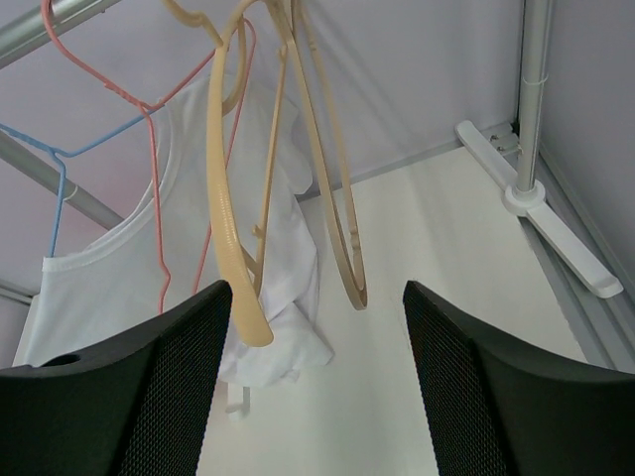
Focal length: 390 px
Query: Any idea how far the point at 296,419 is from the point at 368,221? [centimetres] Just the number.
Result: 35.1
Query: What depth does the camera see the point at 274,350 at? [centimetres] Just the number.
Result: 59.8
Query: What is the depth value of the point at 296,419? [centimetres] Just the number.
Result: 58.1
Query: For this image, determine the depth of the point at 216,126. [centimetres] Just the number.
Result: 27.7
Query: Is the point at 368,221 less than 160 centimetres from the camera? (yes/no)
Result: Yes.
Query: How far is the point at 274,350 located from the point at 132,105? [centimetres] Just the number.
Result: 42.8
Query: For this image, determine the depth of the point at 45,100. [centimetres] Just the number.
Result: 55.0
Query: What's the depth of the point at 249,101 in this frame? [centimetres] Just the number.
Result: 51.4
